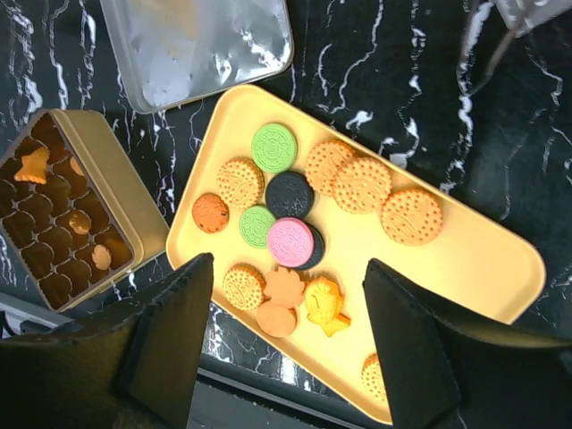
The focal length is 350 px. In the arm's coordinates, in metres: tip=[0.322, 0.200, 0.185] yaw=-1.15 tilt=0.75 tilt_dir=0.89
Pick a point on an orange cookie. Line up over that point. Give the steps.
Orange cookie: at (412, 214)
Spot straight below the gripper: (360, 204)
Offset right in the picture: about 0.041 m
Offset up in the picture: about -0.007 m
Picture right, in the arm's axes = (cos(yaw), sin(yaw)) = (cos(-1.15), sin(-1.15)) = (0.408, -0.913)
Picture up, in the arm's axes = (-sin(yaw), cos(yaw)) = (0.913, 0.408)
Move = offset right * picture right + offset up * picture up = 0.041 * (0.408, -0.913) + (-0.007) * (0.913, 0.408) = (0.010, -0.040) m
Target = tip + move = (0.322, 0.200) + (0.010, -0.040) = (0.332, 0.160) m
Length of the move = sqrt(0.010^2 + (-0.040)^2) = 0.041 m
Lined up already (within 0.02 m)? 0.041 >= 0.02, so no
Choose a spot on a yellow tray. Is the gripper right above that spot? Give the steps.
Yellow tray: at (477, 264)
Spot straight below the gripper: (360, 204)
Offset right in the picture: about 0.091 m
Offset up in the picture: about -0.046 m
Picture right, in the arm's axes = (cos(yaw), sin(yaw)) = (cos(-1.15), sin(-1.15)) = (0.408, -0.913)
Picture up, in the arm's axes = (-sin(yaw), cos(yaw)) = (0.913, 0.408)
Move = offset right * picture right + offset up * picture up = 0.091 * (0.408, -0.913) + (-0.046) * (0.913, 0.408) = (-0.005, -0.102) m
Target = tip + move = (0.322, 0.200) + (-0.005, -0.102) = (0.317, 0.098) m
Length of the move = sqrt((-0.005)^2 + (-0.102)^2) = 0.102 m
Lined up (within 0.02 m)? 0.102 >= 0.02, so no
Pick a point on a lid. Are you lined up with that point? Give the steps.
Lid: at (181, 51)
Spot straight below the gripper: (360, 204)
Offset right in the picture: about -0.179 m
Offset up in the picture: about 0.137 m
Picture right, in the arm's axes = (cos(yaw), sin(yaw)) = (cos(-1.15), sin(-1.15)) = (0.408, -0.913)
Picture up, in the arm's axes = (-sin(yaw), cos(yaw)) = (0.913, 0.408)
Move = offset right * picture right + offset up * picture up = -0.179 * (0.408, -0.913) + 0.137 * (0.913, 0.408) = (0.052, 0.219) m
Target = tip + move = (0.322, 0.200) + (0.052, 0.219) = (0.374, 0.419) m
Length of the move = sqrt(0.052^2 + 0.219^2) = 0.225 m
Lined up (within 0.02 m)? 0.225 >= 0.02, so no
